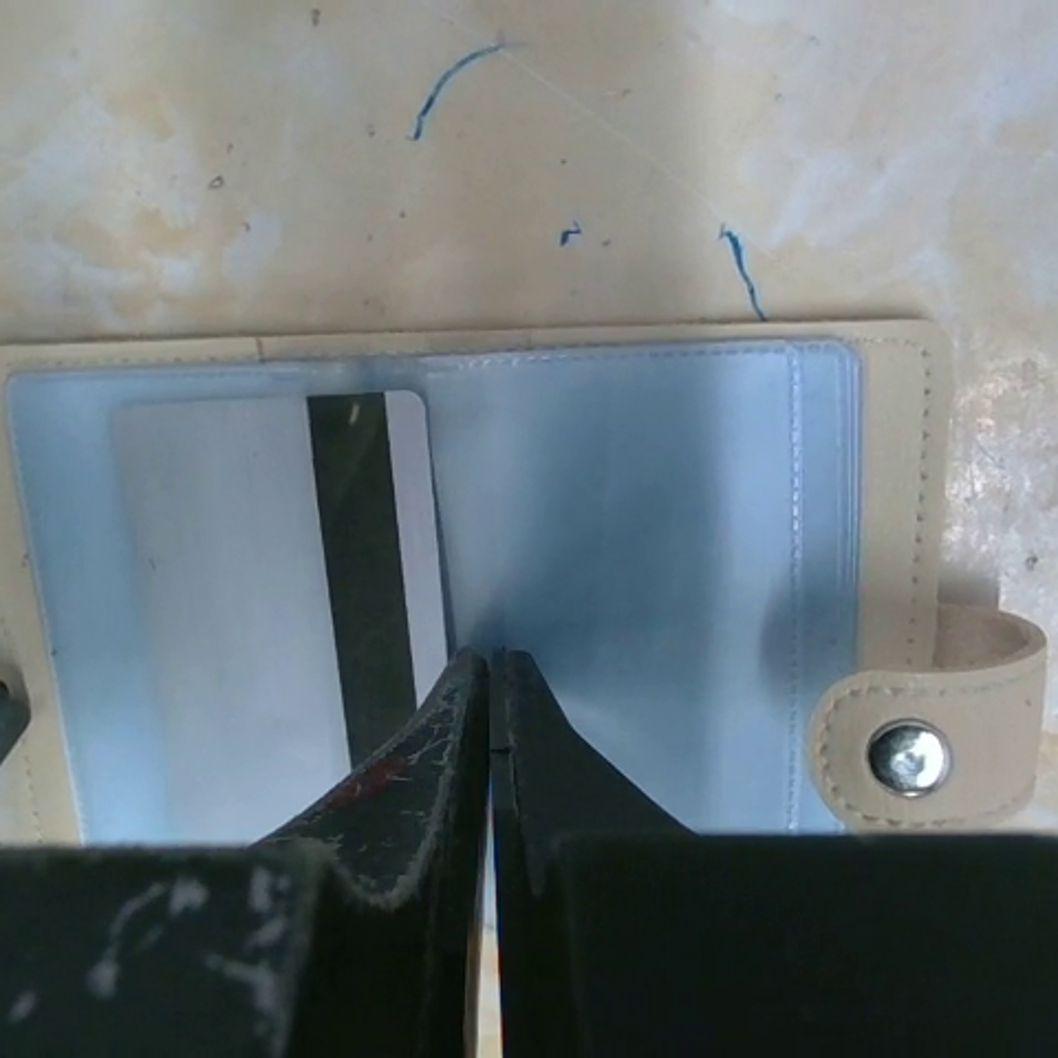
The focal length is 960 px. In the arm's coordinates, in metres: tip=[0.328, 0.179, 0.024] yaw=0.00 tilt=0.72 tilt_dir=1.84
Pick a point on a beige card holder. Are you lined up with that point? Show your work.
Beige card holder: at (951, 662)
Where the gripper would land if lowered vertically: (506, 651)
Error right in the image ≈ 0.067 m
Error up in the image ≈ 0.004 m
Image right, in the arm's axes = (cos(yaw), sin(yaw)) = (cos(0.00), sin(0.00)) = (1.000, 0.000)
Image up, in the arm's axes = (-sin(yaw), cos(yaw)) = (0.000, 1.000)
Move = error right · image right + error up · image up = 0.067 · (1.000, 0.000) + 0.004 · (0.000, 1.000) = (0.067, 0.004) m
Target = tip + move = (0.328, 0.179) + (0.067, 0.004) = (0.395, 0.183) m
Distance to move = √(0.067² + 0.004²) = 0.067 m
Lined up (within 0.02 m)? 0.067 ≥ 0.02, so no
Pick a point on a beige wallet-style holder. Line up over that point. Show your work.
Beige wallet-style holder: at (126, 441)
Where the gripper would land if lowered vertically: (506, 651)
Error right in the image ≈ -0.067 m
Error up in the image ≈ 0.033 m
Image right, in the arm's axes = (cos(yaw), sin(yaw)) = (cos(0.00), sin(0.00)) = (1.000, 0.000)
Image up, in the arm's axes = (-sin(yaw), cos(yaw)) = (0.000, 1.000)
Move = error right · image right + error up · image up = -0.067 · (1.000, 0.000) + 0.033 · (0.000, 1.000) = (-0.067, 0.033) m
Target = tip + move = (0.328, 0.179) + (-0.067, 0.033) = (0.261, 0.212) m
Distance to move = √((-0.067)² + 0.033²) = 0.075 m
Lined up already (within 0.02 m)? 0.075 ≥ 0.02, so no
